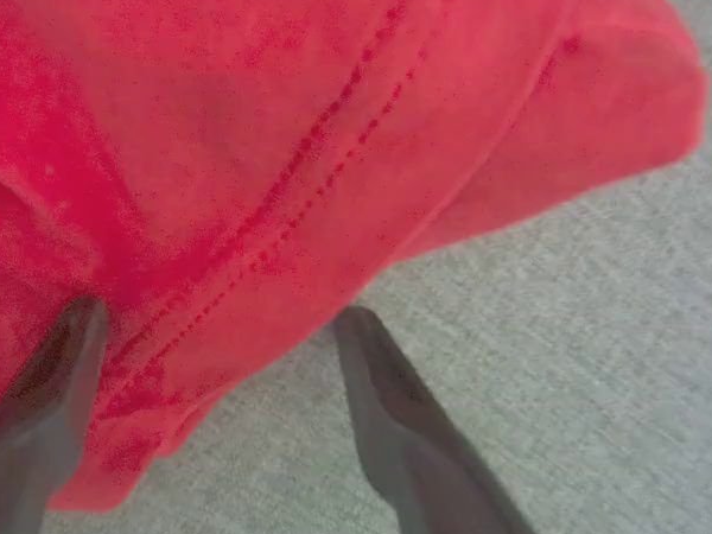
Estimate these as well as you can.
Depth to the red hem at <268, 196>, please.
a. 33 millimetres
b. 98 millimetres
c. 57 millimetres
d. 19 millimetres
b
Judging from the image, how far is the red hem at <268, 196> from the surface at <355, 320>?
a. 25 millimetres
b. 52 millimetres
a
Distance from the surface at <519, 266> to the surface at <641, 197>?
26 millimetres
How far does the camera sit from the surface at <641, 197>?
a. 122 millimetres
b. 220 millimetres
a
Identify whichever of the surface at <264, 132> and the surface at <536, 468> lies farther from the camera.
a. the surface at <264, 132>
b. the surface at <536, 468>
b
